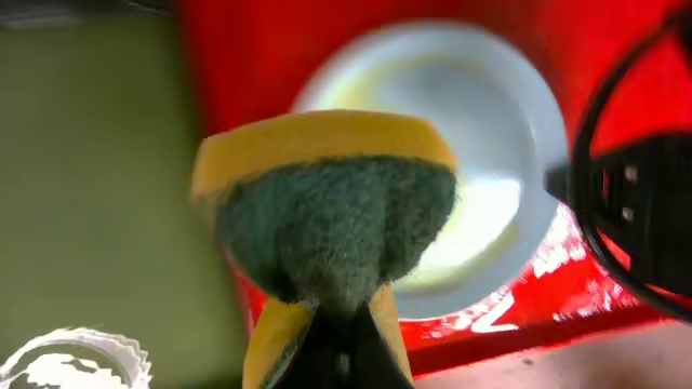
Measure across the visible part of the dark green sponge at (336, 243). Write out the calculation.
Physical size ≈ 3.4 cm
Edges: (336, 160), (336, 312)
Size in the image = 312 - 160 = 152 px
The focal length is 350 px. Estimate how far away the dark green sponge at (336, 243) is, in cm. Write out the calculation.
Depth = focal length × physical size / size in the image = 350 × 3.4 / 152 = 7.8 cm
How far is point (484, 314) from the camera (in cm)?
26.8
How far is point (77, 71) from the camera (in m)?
0.19
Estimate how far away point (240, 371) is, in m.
0.24
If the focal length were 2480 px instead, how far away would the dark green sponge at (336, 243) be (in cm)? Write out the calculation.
Depth = focal length × physical size / size in the image = 2480 × 3.4 / 152 = 55.5 cm
